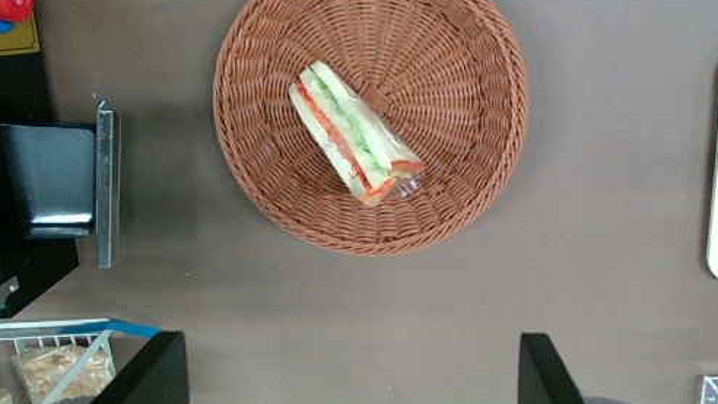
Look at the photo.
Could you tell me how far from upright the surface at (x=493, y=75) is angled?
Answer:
31 degrees.
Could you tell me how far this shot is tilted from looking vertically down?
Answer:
21 degrees.
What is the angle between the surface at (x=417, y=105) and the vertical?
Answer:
89 degrees.
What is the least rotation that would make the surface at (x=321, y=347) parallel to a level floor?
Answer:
0 degrees.
